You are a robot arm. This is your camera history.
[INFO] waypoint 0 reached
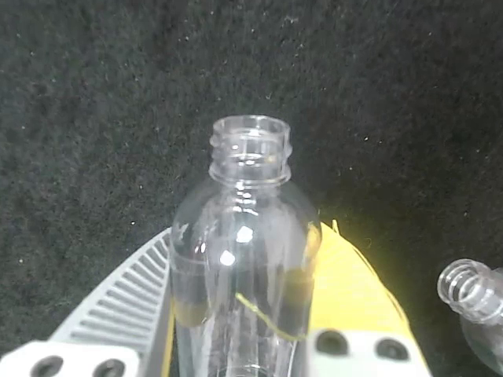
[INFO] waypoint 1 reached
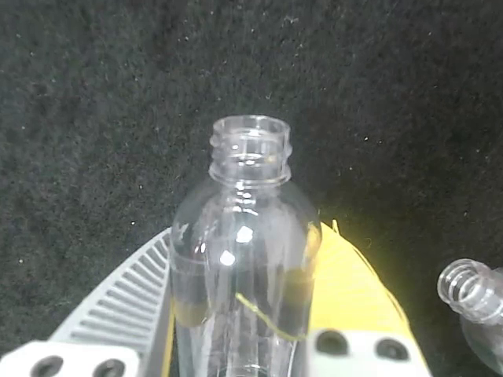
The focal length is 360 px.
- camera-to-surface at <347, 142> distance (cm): 13.5
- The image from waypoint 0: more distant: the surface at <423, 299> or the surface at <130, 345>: surface at <423, 299>
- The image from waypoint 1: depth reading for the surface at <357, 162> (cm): 13.7
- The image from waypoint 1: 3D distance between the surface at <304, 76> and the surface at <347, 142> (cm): 2.9
